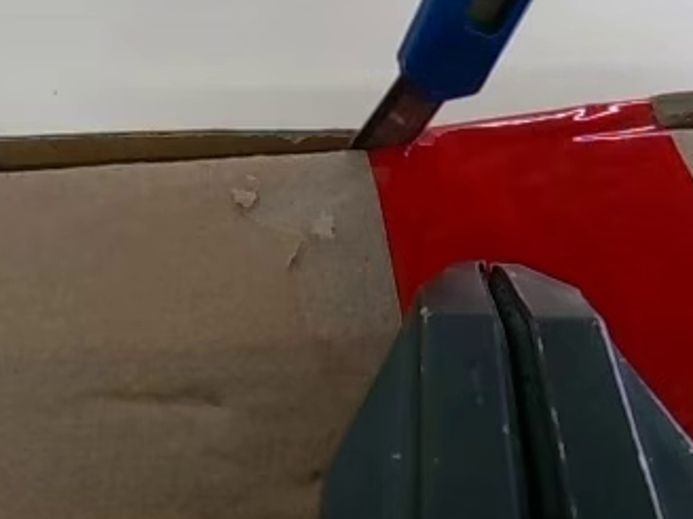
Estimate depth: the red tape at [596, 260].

0.110 m from the camera.

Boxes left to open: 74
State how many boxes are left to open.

74 boxes

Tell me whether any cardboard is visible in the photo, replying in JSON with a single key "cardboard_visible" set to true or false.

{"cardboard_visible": true}

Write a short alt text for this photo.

Blue cutter at the edge of red tape on cardboard

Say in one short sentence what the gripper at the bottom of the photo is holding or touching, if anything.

The gripper's jaws look closed and don't appear to be holding anything.

